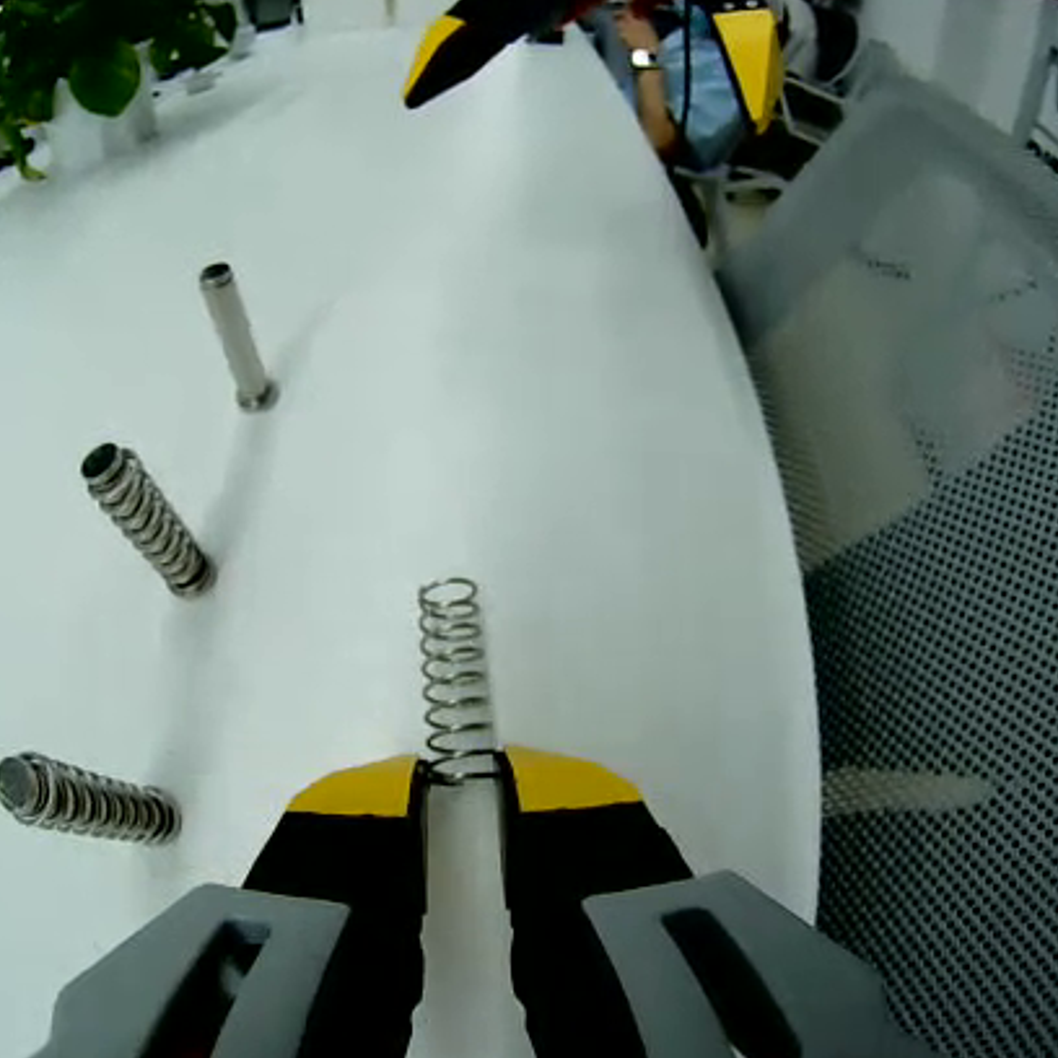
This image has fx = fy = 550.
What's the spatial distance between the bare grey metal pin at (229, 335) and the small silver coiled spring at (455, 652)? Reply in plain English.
Just about 129 mm.
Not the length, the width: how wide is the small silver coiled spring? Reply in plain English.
It measures about 17 mm.
